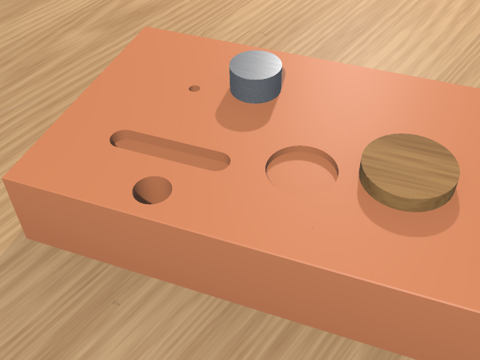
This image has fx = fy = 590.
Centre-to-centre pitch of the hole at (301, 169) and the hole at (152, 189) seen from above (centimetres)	6.0 centimetres
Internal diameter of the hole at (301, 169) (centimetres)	3.0 centimetres
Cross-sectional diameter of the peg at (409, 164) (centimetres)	3.7 centimetres
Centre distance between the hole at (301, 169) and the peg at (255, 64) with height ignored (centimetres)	5.9 centimetres
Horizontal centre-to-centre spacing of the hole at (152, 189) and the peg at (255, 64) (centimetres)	7.9 centimetres
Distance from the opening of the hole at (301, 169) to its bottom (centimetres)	0.3 centimetres
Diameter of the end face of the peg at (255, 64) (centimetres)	2.4 centimetres
